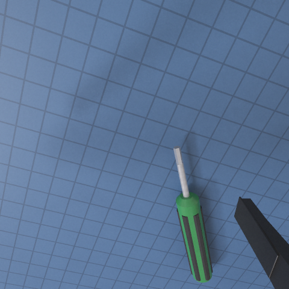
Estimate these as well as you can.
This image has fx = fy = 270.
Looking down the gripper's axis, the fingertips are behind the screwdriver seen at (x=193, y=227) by 29 mm.
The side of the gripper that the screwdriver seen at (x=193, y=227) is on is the right.
